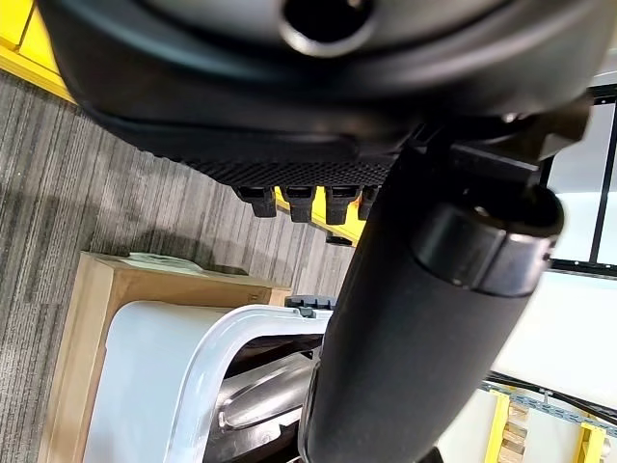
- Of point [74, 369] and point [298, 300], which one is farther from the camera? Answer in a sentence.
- Of the pair point [298, 300] and point [74, 369], the one farther out is point [74, 369].
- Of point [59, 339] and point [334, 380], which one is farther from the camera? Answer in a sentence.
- Of the pair point [334, 380] and point [59, 339], the one farther out is point [59, 339].
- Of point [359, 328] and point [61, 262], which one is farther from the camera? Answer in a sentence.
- Of the pair point [61, 262] and point [359, 328], the one farther out is point [61, 262].
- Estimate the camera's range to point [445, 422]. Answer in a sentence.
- Seen from the camera, point [445, 422] lies at a depth of 7.0 cm.
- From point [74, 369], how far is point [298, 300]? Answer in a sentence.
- distance from point [74, 369] to point [298, 300] is roughly 39.2 cm
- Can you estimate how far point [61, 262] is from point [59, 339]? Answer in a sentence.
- The distance of point [59, 339] from point [61, 262] is about 13.9 cm.
